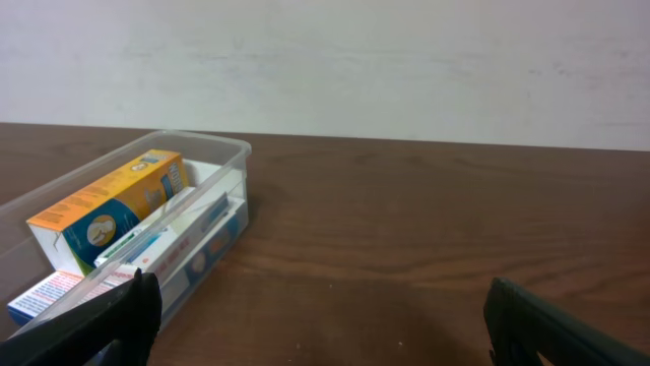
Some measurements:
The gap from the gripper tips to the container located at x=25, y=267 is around 11.9 in.
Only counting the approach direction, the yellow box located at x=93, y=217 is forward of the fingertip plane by 6.3 in.
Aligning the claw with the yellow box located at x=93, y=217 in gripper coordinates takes 7.4 in to the left and 2.6 in down.
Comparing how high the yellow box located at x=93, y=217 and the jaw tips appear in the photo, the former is higher.
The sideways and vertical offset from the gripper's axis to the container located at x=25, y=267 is 9.6 in to the left and 4.2 in down.
